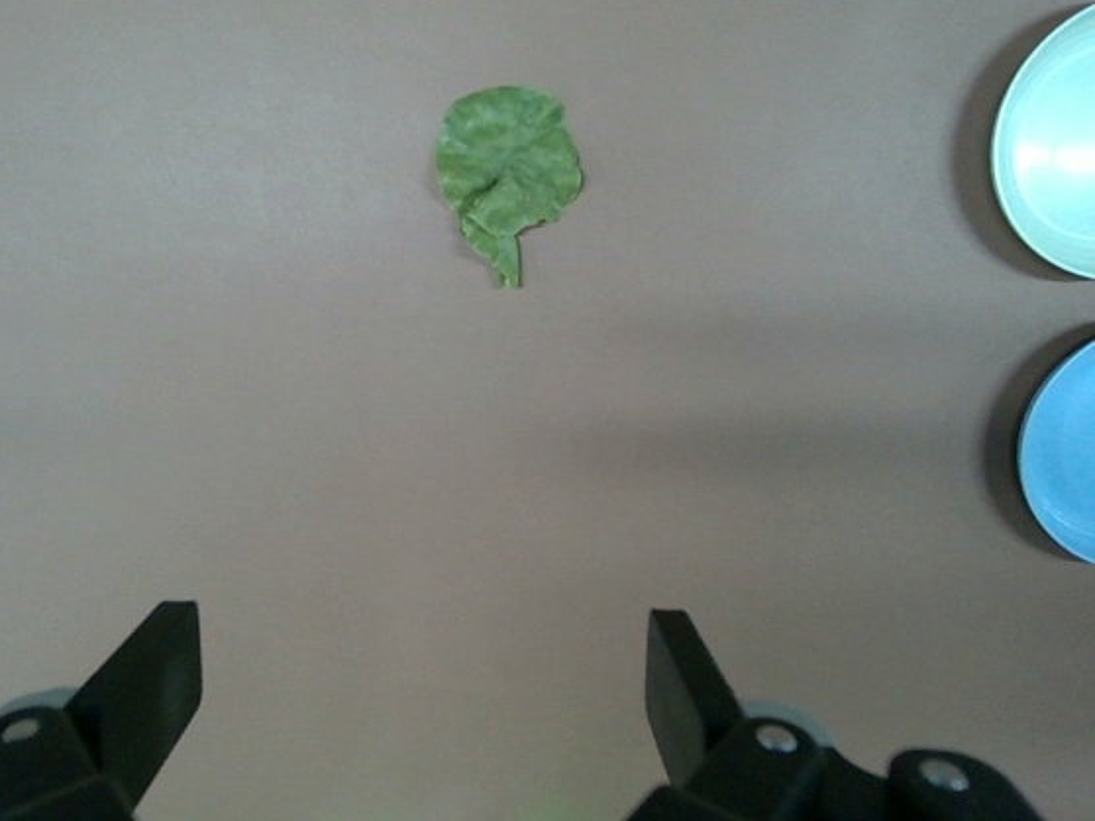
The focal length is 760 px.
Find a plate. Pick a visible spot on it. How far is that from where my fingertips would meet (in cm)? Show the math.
Where the fingertips would meet: pixel (425, 645), depth ≈ 16.4 cm
Plate: pixel (1058, 429), depth ≈ 58.2 cm
Forward = object depth - fingertip depth = 58.2 - 16.4 = 41.8 cm
Right of the fingertips ≈ 46.2 cm
Down from the fingertips ≈ -0.7 cm
Distance = sqrt(forward^2 + right^2 + down^2) = sqrt(41.8^2 + 46.2^2 + (-0.7)^2) = 62.3 cm
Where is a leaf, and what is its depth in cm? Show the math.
Position in the image: (509, 164)
Edges: (450, 204), (577, 163)
Span in the image = sqrt((577 - 450)^2 + (204 - 163)^2) = 133 px
True span ≈ 10.0 cm
Depth = focal length * true span / span in the image = 760 * 10.0 / 133 = 57.1 cm
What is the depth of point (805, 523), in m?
0.61
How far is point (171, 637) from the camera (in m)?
0.14
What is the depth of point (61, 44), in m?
0.58
